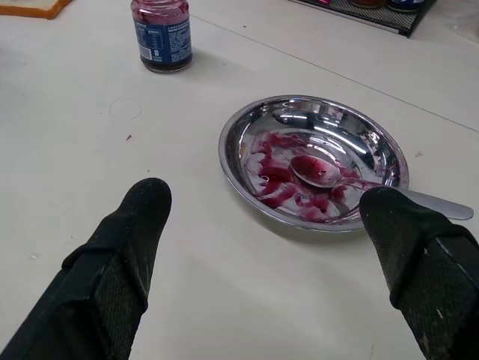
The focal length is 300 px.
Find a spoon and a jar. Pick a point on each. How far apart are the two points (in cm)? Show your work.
Spoon: pixel (318, 172), depth ~ 23.7 cm
Jar: pixel (162, 20), depth ~ 28.3 cm
Offset in the image plane ~ 20.3 cm
Depth offset = 28.3 - 23.7 = 4.6 cm
Distance = sqrt(offset in the image plane**2 + depth offset**2) = sqrt(20.3**2 + 4.6**2) = 20.8 cm
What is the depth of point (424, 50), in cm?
39.0
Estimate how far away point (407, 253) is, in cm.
7.4
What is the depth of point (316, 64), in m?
0.355
